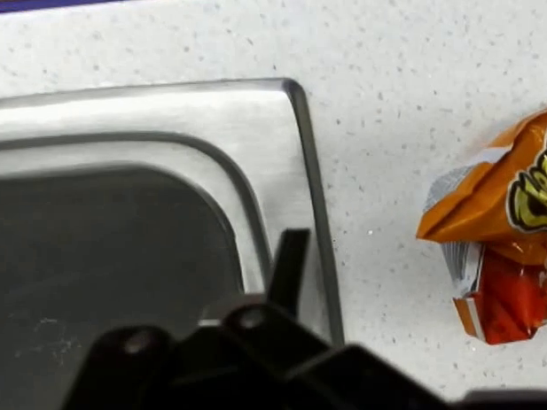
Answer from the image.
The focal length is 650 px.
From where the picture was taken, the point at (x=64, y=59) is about 32.5 cm away.
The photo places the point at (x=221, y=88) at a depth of 31.5 cm.
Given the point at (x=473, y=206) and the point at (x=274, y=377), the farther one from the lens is the point at (x=473, y=206).
